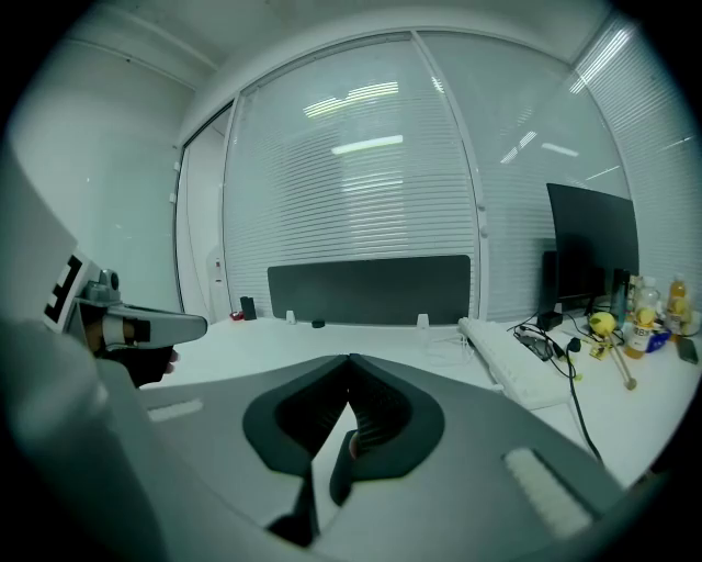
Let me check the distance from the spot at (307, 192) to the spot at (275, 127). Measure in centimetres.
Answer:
Approx. 48.2 cm.
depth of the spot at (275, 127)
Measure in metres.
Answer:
Approx. 0.661 m.
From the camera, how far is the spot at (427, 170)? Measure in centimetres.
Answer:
Approx. 50.6 cm.
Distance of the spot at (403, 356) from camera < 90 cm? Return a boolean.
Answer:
True
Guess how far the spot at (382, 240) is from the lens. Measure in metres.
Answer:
Approx. 0.580 m.
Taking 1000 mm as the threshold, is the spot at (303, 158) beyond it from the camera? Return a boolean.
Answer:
False
